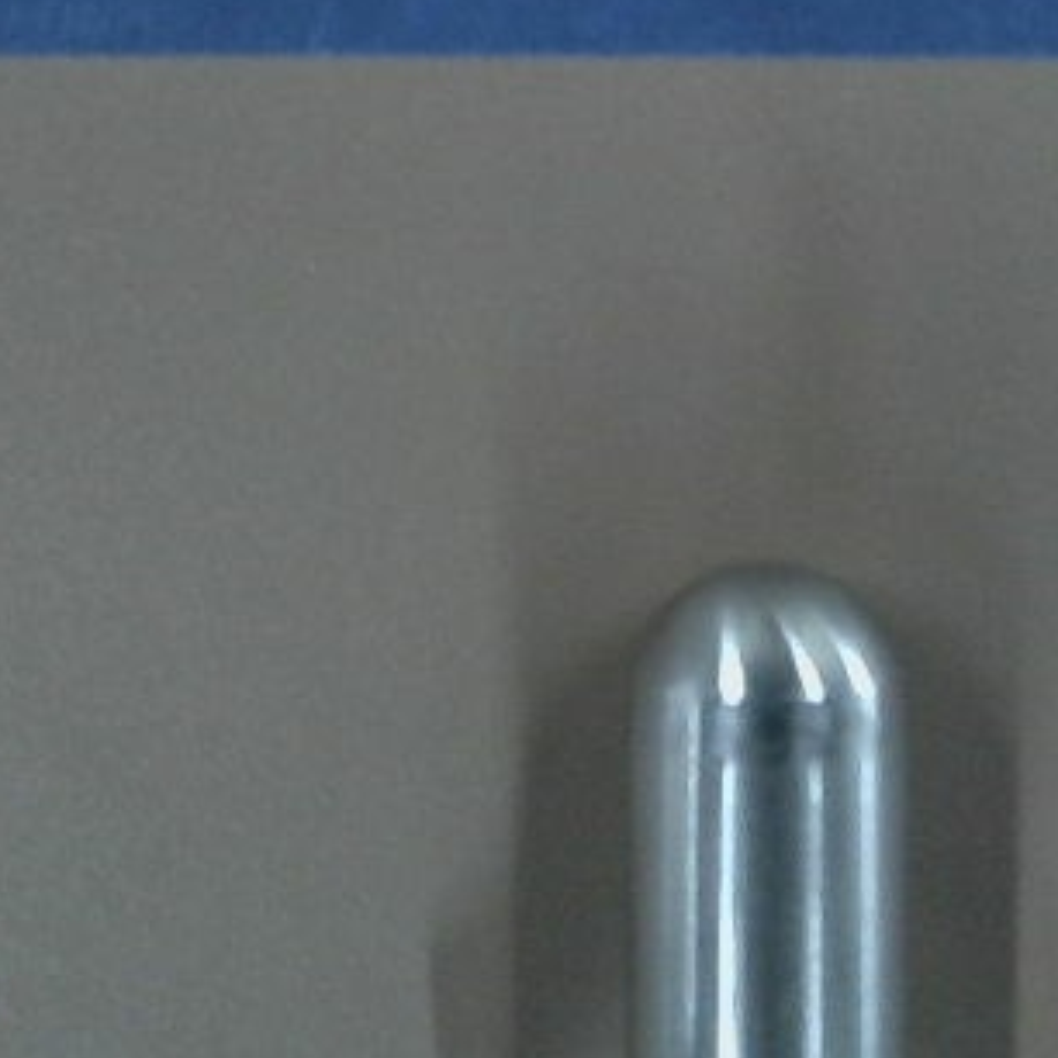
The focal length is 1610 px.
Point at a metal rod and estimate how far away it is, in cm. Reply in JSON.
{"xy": [769, 710], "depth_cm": 13.5}
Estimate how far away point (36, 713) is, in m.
0.151
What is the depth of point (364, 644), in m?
0.150
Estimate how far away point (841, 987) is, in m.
0.137
